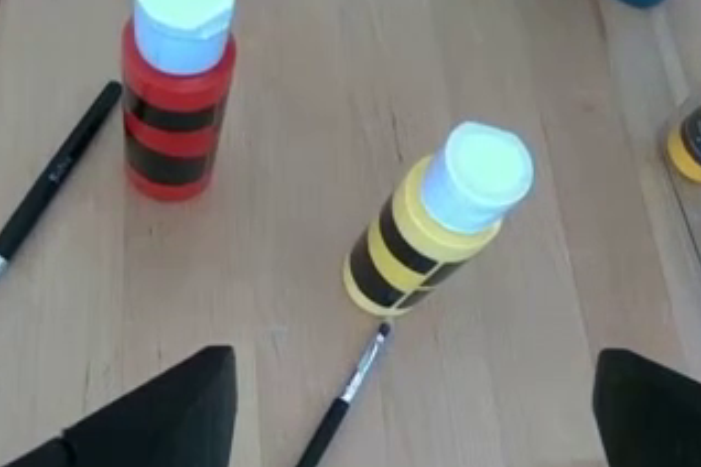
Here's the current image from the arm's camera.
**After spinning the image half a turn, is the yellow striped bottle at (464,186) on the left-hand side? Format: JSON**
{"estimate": "yes"}

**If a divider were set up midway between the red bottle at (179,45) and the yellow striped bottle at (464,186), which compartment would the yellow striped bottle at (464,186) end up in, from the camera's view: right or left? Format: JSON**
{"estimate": "right"}

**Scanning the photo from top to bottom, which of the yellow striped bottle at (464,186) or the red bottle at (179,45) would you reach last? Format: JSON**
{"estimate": "the yellow striped bottle"}

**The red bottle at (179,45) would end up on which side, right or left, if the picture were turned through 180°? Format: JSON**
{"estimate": "right"}

